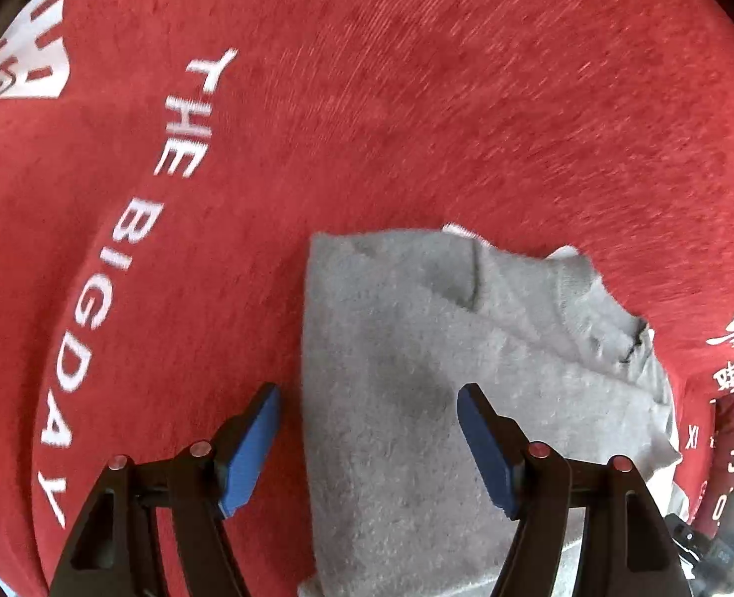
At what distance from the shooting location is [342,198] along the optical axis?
16.6cm

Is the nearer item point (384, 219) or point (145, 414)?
point (145, 414)

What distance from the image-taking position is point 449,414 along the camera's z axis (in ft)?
0.39

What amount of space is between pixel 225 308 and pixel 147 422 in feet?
0.23

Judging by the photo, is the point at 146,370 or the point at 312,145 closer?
the point at 146,370

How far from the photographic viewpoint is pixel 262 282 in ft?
0.47

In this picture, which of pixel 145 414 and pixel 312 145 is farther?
pixel 312 145

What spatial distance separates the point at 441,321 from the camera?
133 millimetres

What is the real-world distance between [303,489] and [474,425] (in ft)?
0.27

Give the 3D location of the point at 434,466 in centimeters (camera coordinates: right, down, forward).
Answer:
(2.7, 6.7, 10.7)

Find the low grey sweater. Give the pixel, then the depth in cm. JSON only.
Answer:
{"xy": [418, 366], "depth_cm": 12.4}

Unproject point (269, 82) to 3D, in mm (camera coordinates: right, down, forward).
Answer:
(-59, -131, 144)

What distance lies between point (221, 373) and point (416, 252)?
115 mm

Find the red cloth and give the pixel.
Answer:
(418, 93)

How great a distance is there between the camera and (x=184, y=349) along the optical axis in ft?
0.41

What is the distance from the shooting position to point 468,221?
0.18m

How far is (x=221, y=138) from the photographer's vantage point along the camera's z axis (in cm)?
15.4

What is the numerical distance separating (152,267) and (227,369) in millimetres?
71

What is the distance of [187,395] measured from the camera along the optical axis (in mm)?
119
